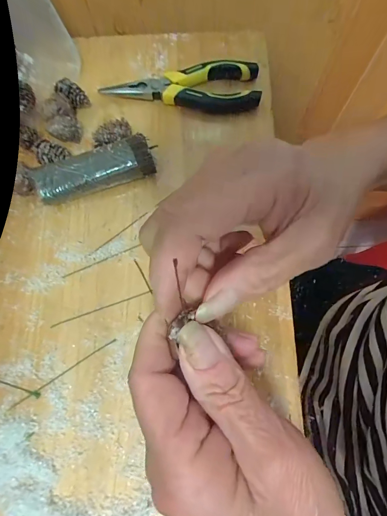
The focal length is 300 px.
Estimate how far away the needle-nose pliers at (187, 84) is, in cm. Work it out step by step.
Edges: (98, 91), (261, 91)
Physical size across the line of sight ≈ 16.7 cm
Size in pixels = 261 - 98 = 163 px
Distance = focal length · physical size / size in pixels = 300 · 16.7 / 163 = 30.7 cm
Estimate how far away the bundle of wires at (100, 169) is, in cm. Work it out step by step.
Edges: (36, 191), (151, 153)
Physical size across the line of sight ≈ 11.2 cm
Size in pixels = √((151 - 36)² + (191 - 153)²) = 121 px
Distance = focal length · physical size / size in pixels = 300 · 11.2 / 121 = 27.8 cm
